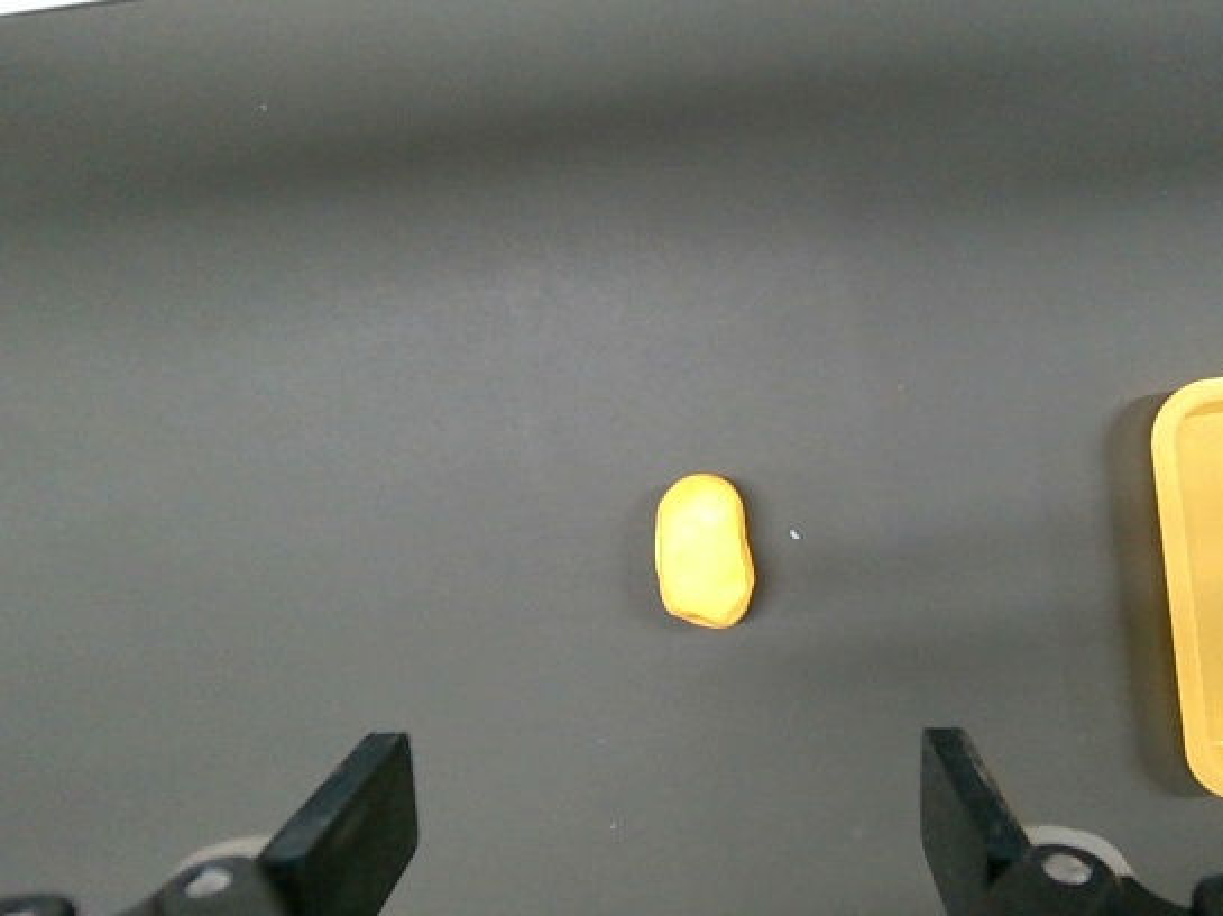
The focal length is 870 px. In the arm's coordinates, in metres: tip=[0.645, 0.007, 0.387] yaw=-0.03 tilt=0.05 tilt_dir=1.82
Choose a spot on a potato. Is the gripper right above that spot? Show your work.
Potato: at (707, 551)
Where the gripper would land: (717, 543)
Error right in the image ≈ -0.006 m
Error up in the image ≈ -0.004 m
Image right, in the arm's axes = (cos(yaw), sin(yaw)) = (cos(-0.03), sin(-0.03)) = (1.000, -0.030)
Image up, in the arm's axes = (-sin(yaw), cos(yaw)) = (0.030, 1.000)
Move = error right × image right + error up × image up = -0.006 × (1.000, -0.030) + (-0.004) × (0.030, 1.000) = (-0.006, -0.004) m
New position = tip + move = (0.645, 0.007) + (-0.006, -0.004) = (0.639, 0.003) m
Length of the move = √((-0.006)² + (-0.004)²) = 0.007 m
Lined up (within 0.02 m)? 0.007 < 0.02, so yes
